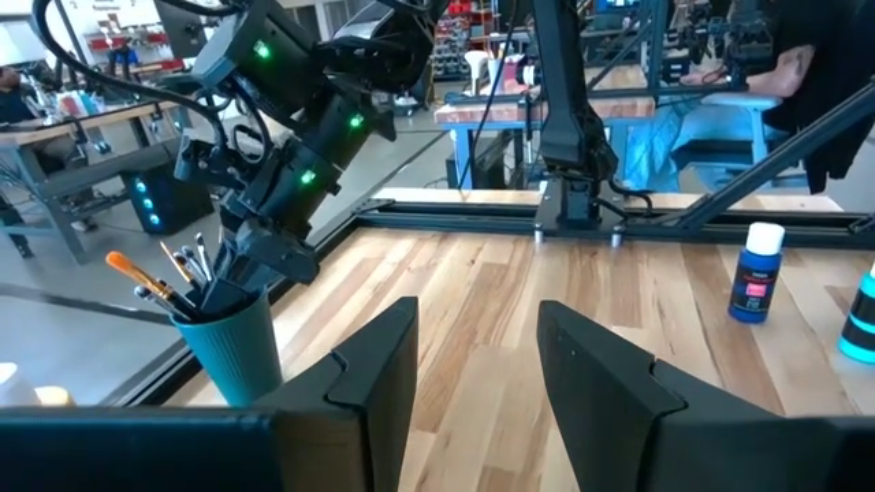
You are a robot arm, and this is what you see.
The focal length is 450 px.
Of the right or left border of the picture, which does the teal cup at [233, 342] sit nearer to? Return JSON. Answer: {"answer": "left"}
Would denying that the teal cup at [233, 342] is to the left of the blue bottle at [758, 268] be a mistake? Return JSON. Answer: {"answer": "yes"}
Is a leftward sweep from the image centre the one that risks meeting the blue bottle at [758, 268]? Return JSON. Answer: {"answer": "no"}
